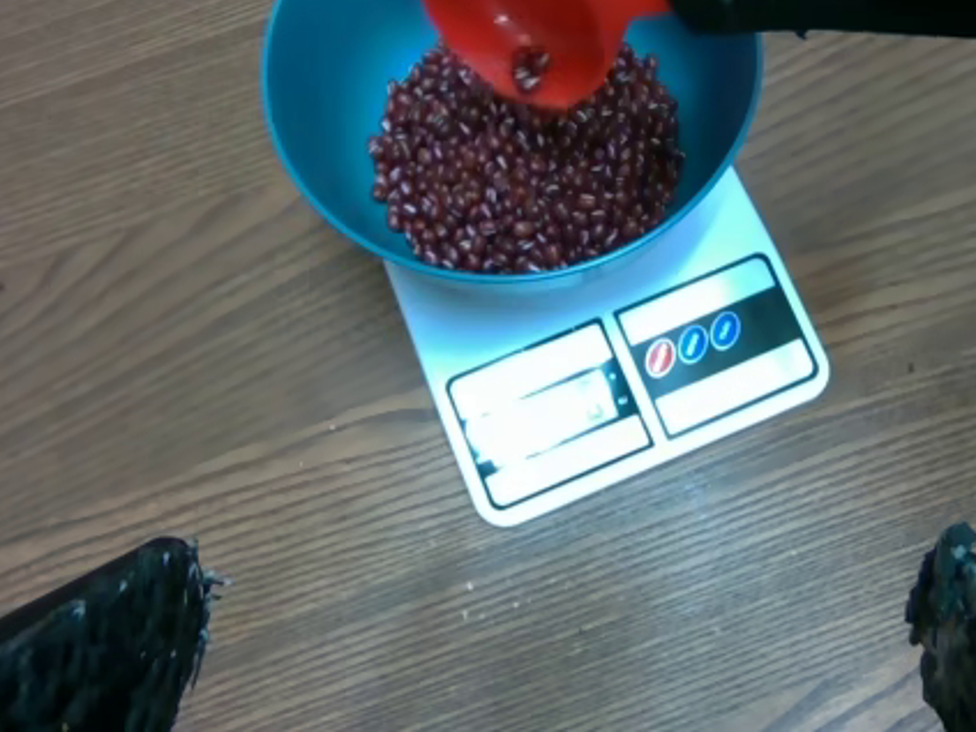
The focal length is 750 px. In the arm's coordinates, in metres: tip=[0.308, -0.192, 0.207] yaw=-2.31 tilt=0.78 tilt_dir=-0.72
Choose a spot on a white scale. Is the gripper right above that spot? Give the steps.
White scale: at (596, 375)
Going straight down, the gripper lands at: (579, 573)
Gap right in the picture ≈ 0.007 m
Gap up in the picture ≈ 0.075 m
Picture right, in the arm's axes = (cos(yaw), sin(yaw)) = (cos(-2.31), sin(-2.31)) = (-0.674, -0.739)
Picture up, in the arm's axes = (-sin(yaw), cos(yaw)) = (0.739, -0.674)
Move = gap right × picture right + gap up × picture up = 0.007 × (-0.674, -0.739) + 0.075 × (0.739, -0.674) = (0.051, -0.056) m
Goal = tip + move = (0.308, -0.192) + (0.051, -0.056) = (0.359, -0.248) m
Distance to move = √(0.051² + (-0.056)²) = 0.076 m
Lined up (within 0.02 m)? 0.076 ≥ 0.02, so no
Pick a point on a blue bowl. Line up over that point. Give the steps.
Blue bowl: at (349, 31)
Going straight down, the gripper lands at: (579, 573)
Gap right in the picture ≈ -0.088 m
Gap up in the picture ≈ 0.197 m
Picture right, in the arm's axes = (cos(yaw), sin(yaw)) = (cos(-2.31), sin(-2.31)) = (-0.674, -0.739)
Picture up, in the arm's axes = (-sin(yaw), cos(yaw)) = (0.739, -0.674)
Move = gap right × picture right + gap up × picture up = -0.088 × (-0.674, -0.739) + 0.197 × (0.739, -0.674) = (0.205, -0.068) m
Goal = tip + move = (0.308, -0.192) + (0.205, -0.068) = (0.513, -0.260) m
Distance to move = √(0.205² + (-0.068)²) = 0.216 m
Lined up before moving (within 0.02 m)? 0.216 ≥ 0.02, so no
